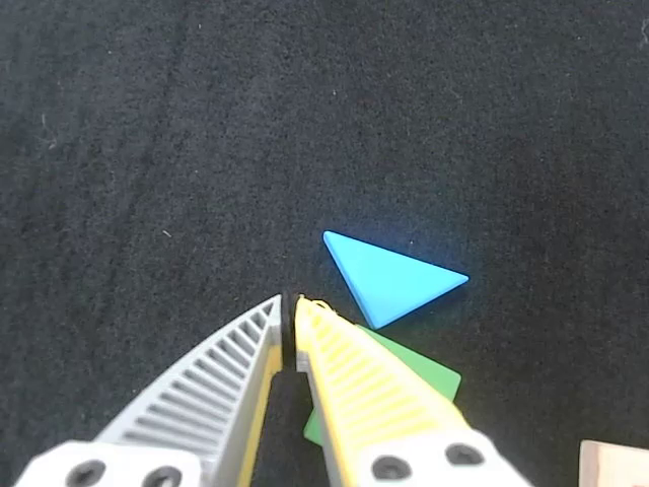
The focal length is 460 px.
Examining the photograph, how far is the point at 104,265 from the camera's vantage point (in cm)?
14.5

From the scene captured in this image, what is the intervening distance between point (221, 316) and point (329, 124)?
0.074m

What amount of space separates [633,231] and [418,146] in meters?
0.077

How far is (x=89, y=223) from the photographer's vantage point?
148mm

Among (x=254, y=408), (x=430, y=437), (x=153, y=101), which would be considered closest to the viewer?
(x=430, y=437)

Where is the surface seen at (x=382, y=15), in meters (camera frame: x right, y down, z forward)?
(0.025, -0.082, 0.172)

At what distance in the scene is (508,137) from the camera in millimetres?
161

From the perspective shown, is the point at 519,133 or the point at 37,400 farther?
the point at 519,133

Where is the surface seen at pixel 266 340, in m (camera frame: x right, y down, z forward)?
(-0.012, 0.025, 0.112)

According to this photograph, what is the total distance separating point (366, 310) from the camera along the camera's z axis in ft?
0.463

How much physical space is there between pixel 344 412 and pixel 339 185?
0.085 m

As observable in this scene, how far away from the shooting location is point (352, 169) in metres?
0.156

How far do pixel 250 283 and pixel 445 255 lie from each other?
6.3 centimetres

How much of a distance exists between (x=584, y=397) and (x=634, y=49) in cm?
12.9

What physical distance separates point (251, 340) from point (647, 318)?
0.414 ft

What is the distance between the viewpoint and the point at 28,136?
0.507 ft

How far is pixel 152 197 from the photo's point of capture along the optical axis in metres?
0.151

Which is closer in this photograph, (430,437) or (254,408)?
(430,437)

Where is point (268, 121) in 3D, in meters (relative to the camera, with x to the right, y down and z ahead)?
(-0.016, -0.040, 0.159)

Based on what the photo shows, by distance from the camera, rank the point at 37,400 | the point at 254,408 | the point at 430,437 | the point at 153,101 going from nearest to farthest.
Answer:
the point at 430,437
the point at 254,408
the point at 37,400
the point at 153,101

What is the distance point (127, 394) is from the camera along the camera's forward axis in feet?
0.446

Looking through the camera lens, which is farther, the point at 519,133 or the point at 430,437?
the point at 519,133

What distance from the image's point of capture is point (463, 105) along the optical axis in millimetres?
164
